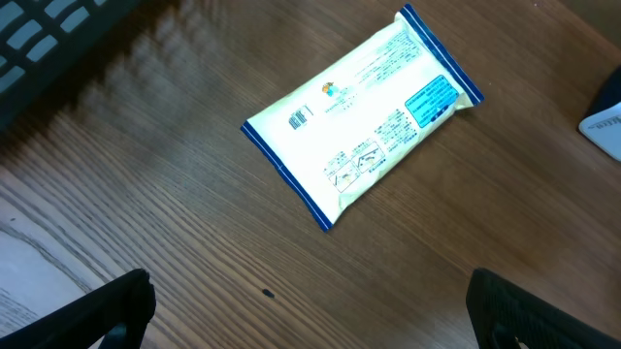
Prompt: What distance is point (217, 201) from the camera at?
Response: 31.9 cm.

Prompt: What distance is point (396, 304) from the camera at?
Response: 32.9 cm.

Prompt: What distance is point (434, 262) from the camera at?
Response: 34.2 cm.

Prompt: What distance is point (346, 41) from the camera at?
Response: 36.9 cm.

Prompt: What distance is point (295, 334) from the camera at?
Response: 31.0 cm.

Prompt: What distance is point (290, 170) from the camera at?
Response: 32.0 cm.

